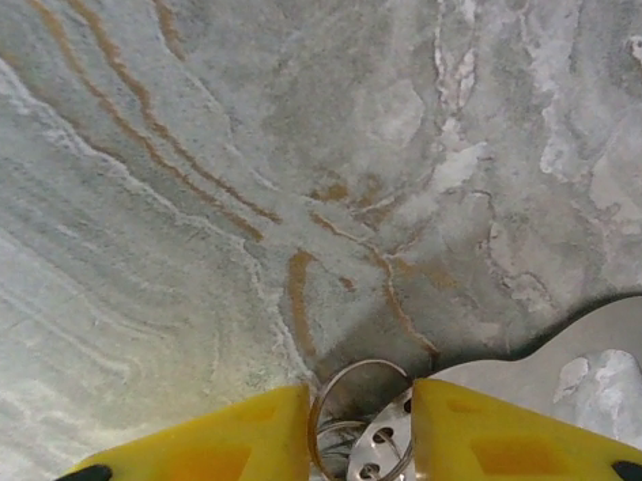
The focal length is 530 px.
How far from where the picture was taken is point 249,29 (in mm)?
63

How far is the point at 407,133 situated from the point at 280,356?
0.04 metres

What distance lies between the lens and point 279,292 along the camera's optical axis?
0.273ft

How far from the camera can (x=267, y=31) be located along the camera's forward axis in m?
0.06

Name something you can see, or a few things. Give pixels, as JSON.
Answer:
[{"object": "small wire ring", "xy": [359, 363]}]

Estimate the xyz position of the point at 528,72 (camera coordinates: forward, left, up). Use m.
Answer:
(0.074, -0.030, 0.024)

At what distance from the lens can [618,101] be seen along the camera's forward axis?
0.263ft

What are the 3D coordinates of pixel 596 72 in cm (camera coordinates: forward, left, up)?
(7.7, -4.2, 2.6)

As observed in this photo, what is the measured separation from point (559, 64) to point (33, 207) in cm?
7.4

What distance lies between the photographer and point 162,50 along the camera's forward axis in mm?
62

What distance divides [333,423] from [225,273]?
0.130ft

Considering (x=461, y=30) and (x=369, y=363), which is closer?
(x=461, y=30)

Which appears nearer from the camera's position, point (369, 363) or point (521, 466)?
point (521, 466)

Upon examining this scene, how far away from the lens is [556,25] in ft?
0.23

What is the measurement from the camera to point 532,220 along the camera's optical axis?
88 mm

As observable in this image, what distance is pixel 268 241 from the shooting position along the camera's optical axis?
78 millimetres

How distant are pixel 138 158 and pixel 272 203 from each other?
0.061ft
